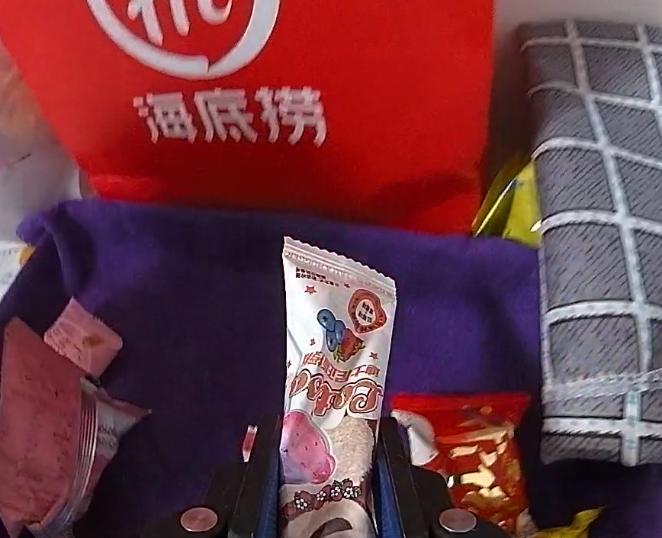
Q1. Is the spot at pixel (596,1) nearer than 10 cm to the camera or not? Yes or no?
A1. No.

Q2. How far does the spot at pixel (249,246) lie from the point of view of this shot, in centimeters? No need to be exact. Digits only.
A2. 24

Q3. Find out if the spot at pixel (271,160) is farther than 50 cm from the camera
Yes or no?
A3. No.

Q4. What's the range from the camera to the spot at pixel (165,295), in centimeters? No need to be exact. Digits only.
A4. 25

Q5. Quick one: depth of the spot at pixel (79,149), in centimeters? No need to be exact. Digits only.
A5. 24

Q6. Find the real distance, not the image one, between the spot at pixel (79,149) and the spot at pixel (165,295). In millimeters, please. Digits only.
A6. 101

